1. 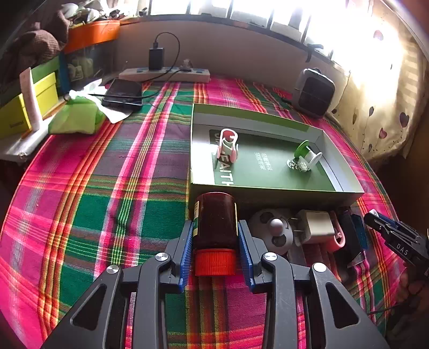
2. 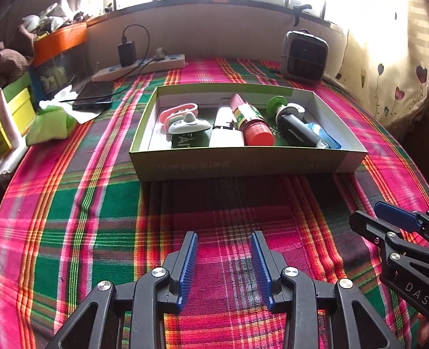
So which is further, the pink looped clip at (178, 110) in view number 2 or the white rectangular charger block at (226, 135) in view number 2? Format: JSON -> {"result": "pink looped clip"}
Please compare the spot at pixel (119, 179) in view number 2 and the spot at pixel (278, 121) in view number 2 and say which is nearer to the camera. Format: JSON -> {"result": "spot at pixel (119, 179) in view number 2"}
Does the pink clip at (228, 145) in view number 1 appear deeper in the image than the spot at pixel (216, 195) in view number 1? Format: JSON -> {"result": true}
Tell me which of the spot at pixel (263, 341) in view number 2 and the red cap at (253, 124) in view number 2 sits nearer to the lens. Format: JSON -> {"result": "spot at pixel (263, 341) in view number 2"}
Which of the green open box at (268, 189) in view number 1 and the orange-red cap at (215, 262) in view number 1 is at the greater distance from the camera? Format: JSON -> {"result": "green open box"}
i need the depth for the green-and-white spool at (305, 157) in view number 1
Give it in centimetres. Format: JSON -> {"result_cm": 20.6}
